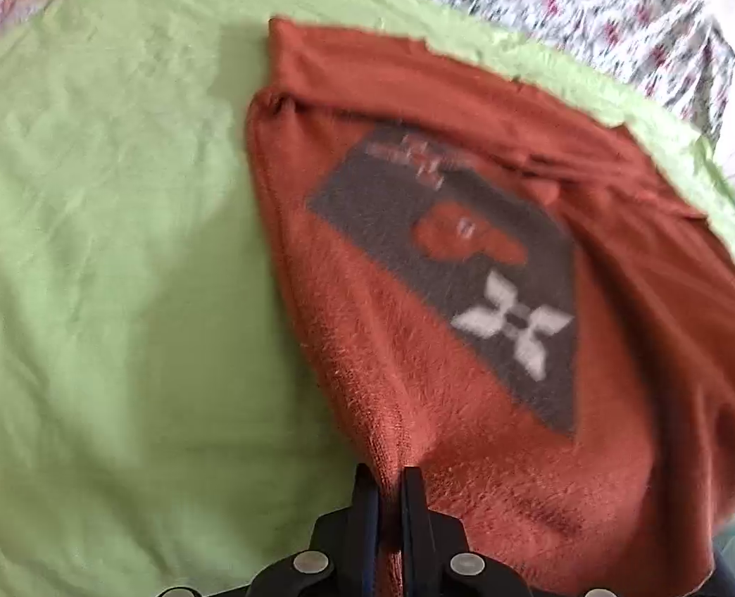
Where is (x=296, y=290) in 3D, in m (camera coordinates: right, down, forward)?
(-0.025, -0.003, 0.153)

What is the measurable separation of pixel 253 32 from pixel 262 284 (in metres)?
0.352

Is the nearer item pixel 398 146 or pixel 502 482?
pixel 502 482

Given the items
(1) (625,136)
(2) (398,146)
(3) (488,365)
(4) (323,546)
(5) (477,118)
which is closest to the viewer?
(4) (323,546)

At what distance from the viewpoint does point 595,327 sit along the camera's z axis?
20.2 cm

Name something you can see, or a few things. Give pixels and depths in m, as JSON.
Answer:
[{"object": "rust-orange small shirt", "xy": [467, 331], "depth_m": 0.170}, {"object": "green sheet", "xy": [44, 281], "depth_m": 0.128}]

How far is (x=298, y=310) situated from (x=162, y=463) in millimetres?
68

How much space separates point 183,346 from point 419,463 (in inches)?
3.30

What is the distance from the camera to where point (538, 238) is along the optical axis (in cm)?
23.9

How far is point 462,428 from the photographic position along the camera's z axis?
0.137 m

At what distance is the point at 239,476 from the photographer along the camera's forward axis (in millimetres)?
117

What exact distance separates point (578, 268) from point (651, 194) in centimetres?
22.6

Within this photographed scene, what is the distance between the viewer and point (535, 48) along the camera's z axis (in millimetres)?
609

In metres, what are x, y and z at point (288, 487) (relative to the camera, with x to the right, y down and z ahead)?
(-0.024, 0.056, 0.120)

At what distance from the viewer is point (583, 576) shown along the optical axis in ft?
0.390

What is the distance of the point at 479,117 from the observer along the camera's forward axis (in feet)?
1.119

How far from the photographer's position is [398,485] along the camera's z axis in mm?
107

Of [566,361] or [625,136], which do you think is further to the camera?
[625,136]
